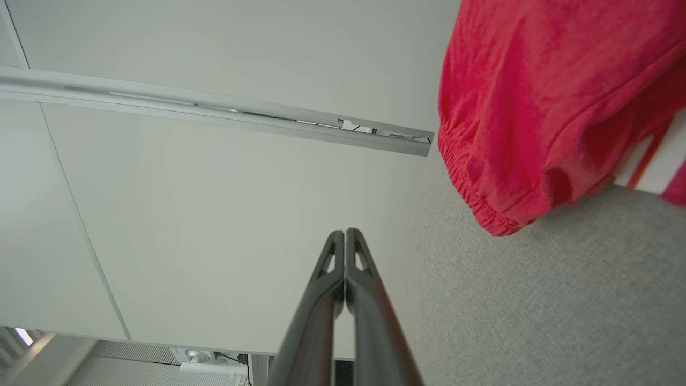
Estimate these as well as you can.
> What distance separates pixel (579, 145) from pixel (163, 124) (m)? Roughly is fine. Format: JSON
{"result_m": 0.76}
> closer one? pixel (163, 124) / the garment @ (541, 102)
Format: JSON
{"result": "garment @ (541, 102)"}
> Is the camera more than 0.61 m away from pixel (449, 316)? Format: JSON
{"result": false}
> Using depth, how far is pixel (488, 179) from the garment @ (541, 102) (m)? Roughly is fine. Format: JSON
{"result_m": 0.04}
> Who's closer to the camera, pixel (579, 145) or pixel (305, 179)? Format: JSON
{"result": "pixel (579, 145)"}
